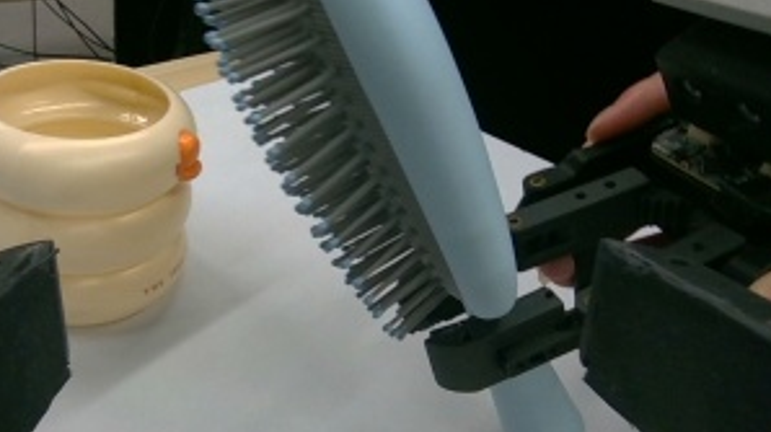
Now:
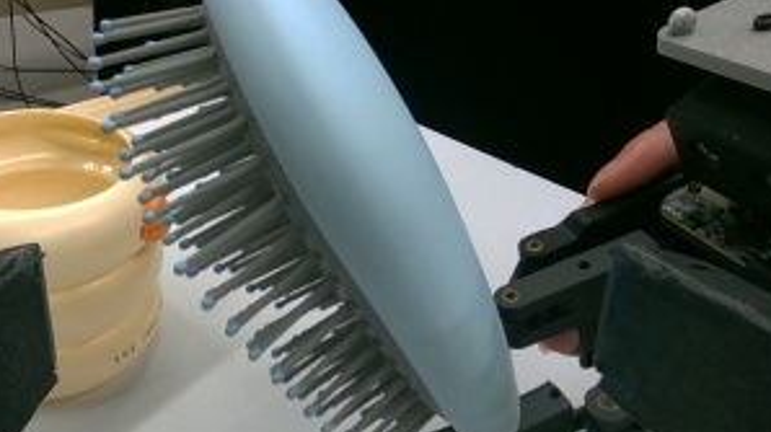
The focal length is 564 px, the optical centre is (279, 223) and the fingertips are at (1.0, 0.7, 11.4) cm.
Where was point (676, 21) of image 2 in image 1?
out of view
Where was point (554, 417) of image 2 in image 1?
[547, 313]
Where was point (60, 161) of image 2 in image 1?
[100, 111]
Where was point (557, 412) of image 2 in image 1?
[550, 309]
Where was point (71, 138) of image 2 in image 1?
[111, 90]
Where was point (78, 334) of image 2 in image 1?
[113, 264]
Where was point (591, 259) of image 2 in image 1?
[586, 191]
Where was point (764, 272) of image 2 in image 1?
[737, 195]
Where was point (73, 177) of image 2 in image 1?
[111, 124]
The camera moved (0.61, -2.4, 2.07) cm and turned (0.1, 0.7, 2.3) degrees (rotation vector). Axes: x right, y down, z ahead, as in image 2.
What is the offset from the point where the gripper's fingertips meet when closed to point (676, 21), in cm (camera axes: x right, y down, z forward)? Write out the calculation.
Same point in image 1: out of view, so can't triangulate
Depth by eye ≈ 13.4 cm
Right of the camera ≈ 9.6 cm
Down from the camera ≈ -4.9 cm
Offset = (right, down, depth) − fingertips = (9.6, -4.9, 13.4) − (1.0, 0.7, 11.4) = (8.6, -5.6, 2.0) cm
Between the fingers? no
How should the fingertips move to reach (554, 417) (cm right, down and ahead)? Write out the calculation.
Same point in image 1: (547, 313)
Lens distortion: small
With the camera's turn undone = (547, 313) rotated by (-0.1, -0.7, -2.3) degrees = (542, 303)
Parallax in y = 303 − 417 = -114 px
Pixels from centre = 303 − 223 = 80 px
Depth = (focal length × move down − pixels from centre × move ahead) / parallax = (564 × (-2.4) − 80 × 2.07) / (-114) = (-1353.6 − 165.6) / (-114) = -1519.2 / (-114) = 13.3 cm
Right of the camera = (x − centre x) × depth / focal length = (554 − 279) × 13.3 / 564 = 6.5 cm
Down from the camera = (y − centre y) × depth / focal length = (417 − 223) × 13.3 / 564 = 4.6 cm
Offset = (right, down, depth) − fingertips = (6.5, 4.6, 13.3) − (1.0, 0.7, 11.4) = (5.5, 3.9, 1.9) cm
Between the fingers? no
